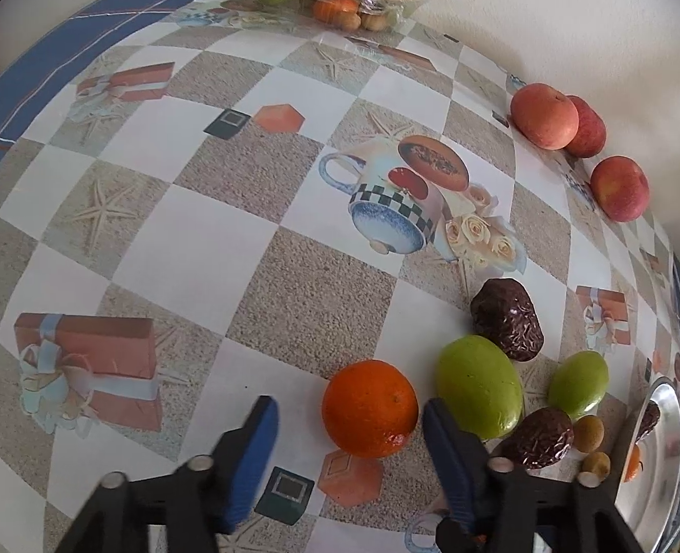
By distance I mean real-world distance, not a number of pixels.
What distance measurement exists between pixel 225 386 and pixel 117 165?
0.141 m

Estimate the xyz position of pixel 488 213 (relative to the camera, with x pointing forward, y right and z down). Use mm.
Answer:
(191, 98, -44)

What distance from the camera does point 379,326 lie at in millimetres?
147

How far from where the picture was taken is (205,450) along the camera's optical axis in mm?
107

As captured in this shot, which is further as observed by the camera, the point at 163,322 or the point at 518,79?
the point at 518,79

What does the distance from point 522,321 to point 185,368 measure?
6.21 inches

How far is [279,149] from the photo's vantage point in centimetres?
16.7

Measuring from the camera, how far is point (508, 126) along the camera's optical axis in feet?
0.803

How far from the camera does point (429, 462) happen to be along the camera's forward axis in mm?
128

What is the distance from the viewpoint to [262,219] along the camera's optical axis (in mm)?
151

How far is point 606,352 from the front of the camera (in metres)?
0.186

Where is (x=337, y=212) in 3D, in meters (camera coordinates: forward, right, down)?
(0.163, -0.001, -0.034)

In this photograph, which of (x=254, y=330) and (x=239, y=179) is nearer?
(x=254, y=330)

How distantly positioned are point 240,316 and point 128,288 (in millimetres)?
57

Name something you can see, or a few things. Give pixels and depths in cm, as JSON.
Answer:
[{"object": "orange fruit", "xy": [370, 408], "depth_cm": 10.3}]

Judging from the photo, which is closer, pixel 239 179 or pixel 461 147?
pixel 239 179

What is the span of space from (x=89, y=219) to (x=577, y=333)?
0.322m

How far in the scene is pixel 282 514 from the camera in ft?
0.341
